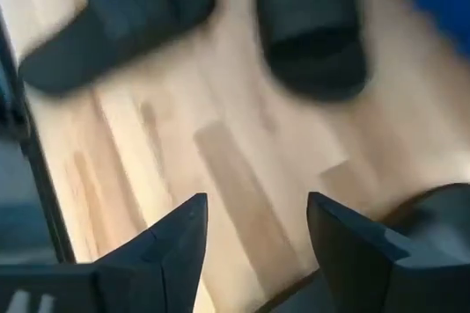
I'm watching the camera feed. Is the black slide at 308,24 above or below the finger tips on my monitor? above
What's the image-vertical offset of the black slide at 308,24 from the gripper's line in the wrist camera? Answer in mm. up by 77
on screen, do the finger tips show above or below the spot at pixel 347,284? above
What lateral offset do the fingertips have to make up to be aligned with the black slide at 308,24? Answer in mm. right by 57
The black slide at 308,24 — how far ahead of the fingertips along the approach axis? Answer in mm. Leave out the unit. 189
